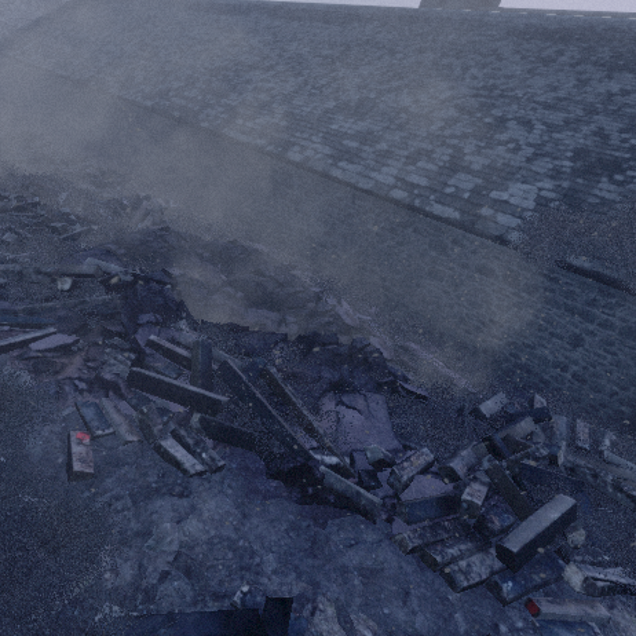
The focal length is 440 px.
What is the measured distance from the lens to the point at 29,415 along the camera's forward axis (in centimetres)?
495

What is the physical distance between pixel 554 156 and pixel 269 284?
24.0ft

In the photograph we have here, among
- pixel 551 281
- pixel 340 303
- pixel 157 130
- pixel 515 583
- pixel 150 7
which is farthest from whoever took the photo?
pixel 150 7

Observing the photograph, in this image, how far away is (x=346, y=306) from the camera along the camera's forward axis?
10.6m

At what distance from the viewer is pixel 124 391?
226 inches

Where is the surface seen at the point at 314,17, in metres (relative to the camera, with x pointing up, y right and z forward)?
(13.69, -0.18, 18.84)

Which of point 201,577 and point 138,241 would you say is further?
point 138,241

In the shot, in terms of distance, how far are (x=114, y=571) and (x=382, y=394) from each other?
4.44 metres

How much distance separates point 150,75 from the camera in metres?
19.3

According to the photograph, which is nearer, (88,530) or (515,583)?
(88,530)

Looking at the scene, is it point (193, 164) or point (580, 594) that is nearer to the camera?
point (580, 594)

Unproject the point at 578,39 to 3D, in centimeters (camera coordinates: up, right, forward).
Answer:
(824, 764, 1266)

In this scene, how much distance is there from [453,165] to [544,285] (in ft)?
12.5

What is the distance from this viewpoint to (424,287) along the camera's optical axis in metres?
10.9

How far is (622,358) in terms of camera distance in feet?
28.1

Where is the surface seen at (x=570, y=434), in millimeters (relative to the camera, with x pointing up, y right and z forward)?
(-1941, 4300, 8003)

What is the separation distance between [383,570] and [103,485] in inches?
119

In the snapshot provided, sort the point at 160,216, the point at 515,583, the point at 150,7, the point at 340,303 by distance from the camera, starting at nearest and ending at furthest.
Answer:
the point at 515,583
the point at 340,303
the point at 160,216
the point at 150,7

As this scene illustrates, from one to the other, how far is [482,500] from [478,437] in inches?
62.6

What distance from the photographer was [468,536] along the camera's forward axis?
17.8ft

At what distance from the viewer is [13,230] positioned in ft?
28.7

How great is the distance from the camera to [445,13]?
51.1 feet

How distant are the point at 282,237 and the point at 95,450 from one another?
9674mm
